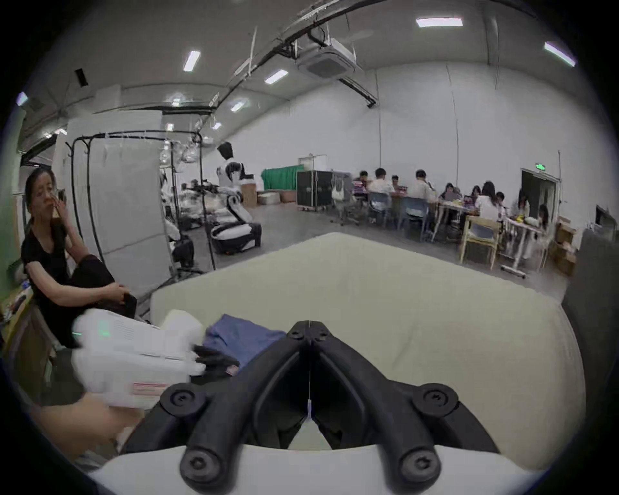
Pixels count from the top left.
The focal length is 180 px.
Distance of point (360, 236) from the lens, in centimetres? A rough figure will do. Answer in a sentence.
In camera coordinates, point (360, 236) has a depth of 321 cm.
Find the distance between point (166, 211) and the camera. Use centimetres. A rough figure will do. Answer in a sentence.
In this image, the depth of point (166, 211) is roughly 176 cm.
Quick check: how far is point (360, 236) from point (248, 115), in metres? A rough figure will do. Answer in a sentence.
Between point (360, 236) and point (248, 115), the distance is 9.16 m.
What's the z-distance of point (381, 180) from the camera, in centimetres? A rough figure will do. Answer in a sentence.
Point (381, 180) appears at a camera distance of 314 cm.
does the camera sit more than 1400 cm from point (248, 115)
no
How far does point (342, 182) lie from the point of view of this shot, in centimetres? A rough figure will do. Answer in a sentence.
The camera is separated from point (342, 182) by 348 cm.
